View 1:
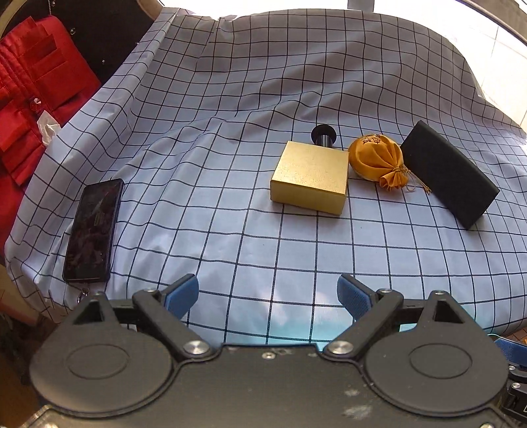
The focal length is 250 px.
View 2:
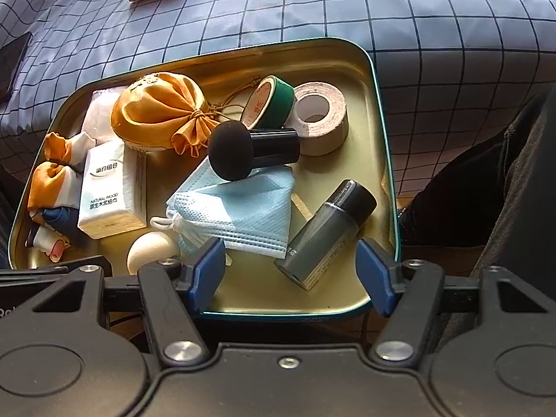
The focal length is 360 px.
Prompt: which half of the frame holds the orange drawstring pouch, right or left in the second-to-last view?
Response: right

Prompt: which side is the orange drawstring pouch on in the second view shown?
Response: left

